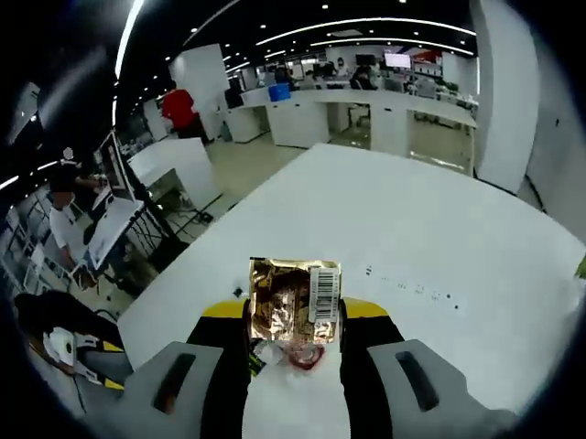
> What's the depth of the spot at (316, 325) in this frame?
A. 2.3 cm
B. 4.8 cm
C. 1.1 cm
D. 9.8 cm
D. 9.8 cm
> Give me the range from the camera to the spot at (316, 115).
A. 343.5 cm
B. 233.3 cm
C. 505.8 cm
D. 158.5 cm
B. 233.3 cm
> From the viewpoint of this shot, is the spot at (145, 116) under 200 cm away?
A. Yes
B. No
B. No
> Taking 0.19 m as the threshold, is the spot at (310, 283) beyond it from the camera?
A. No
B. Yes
A. No
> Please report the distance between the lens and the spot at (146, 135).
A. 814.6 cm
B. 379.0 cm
B. 379.0 cm
